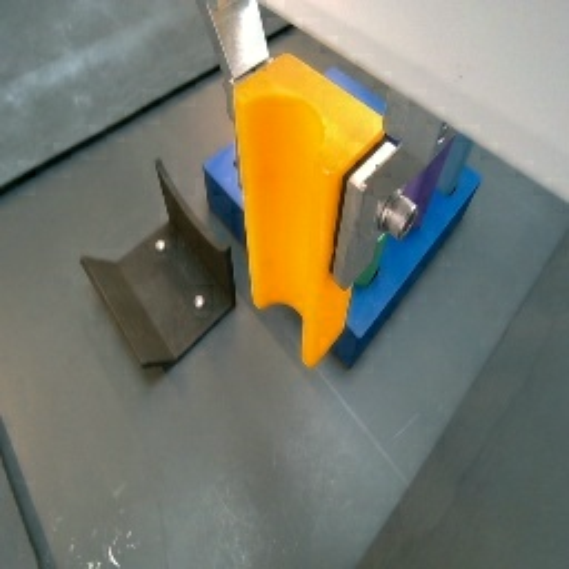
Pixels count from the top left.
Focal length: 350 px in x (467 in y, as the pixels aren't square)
(1) How much is the distance from the point at (383,336) to the point at (330,487) (m)?
Solution: Around 0.129 m.
(2) For this image, determine the depth of the point at (383,421). Measure in m.
Solution: Around 0.325 m.
(3) How much further from the camera does the point at (418,310) appear to be than the point at (330,487) (m)?
Solution: Around 0.079 m.
(4) Compare the point at (487,356) with the point at (503,512): which one is closer to the camera?
Solution: The point at (503,512).
(5) How far is the point at (503,521) from the point at (383,421) (m)?
Solution: Around 0.109 m.
(6) Tell which is farther away: the point at (503,521) or the point at (383,336).
Solution: The point at (383,336).
